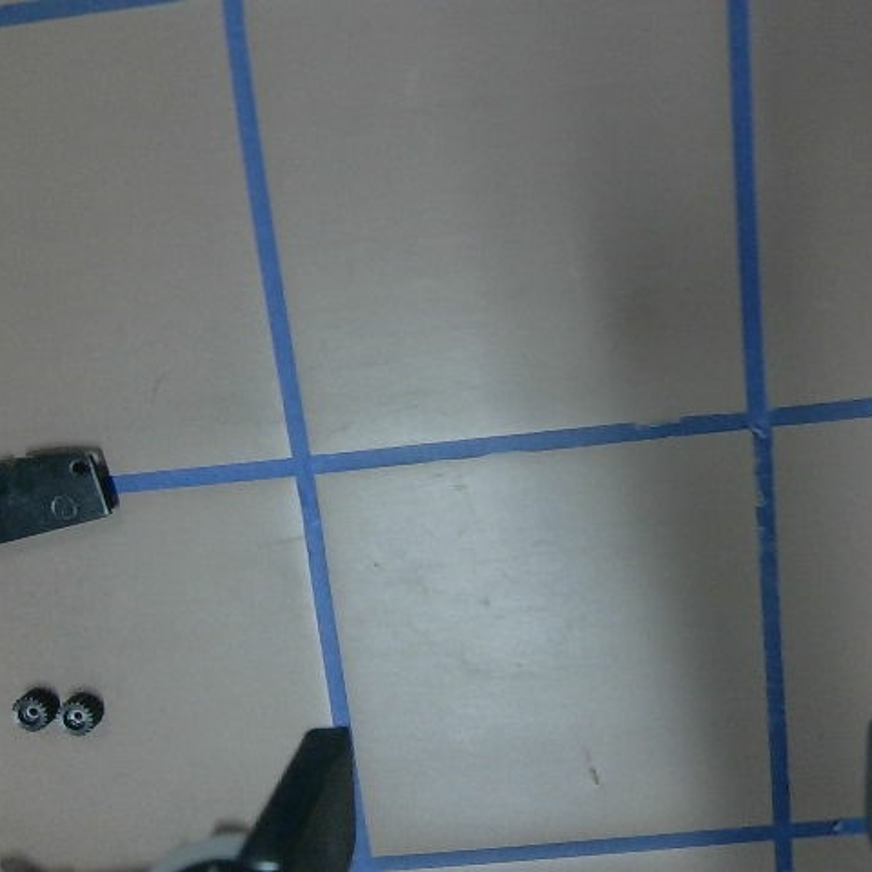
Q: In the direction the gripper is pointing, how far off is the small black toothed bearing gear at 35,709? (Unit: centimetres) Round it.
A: 30 cm
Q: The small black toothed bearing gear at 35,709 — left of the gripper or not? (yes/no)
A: Yes
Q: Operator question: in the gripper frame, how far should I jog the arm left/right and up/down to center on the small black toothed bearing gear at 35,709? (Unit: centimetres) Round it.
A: Left: 30 cm and down: 13 cm
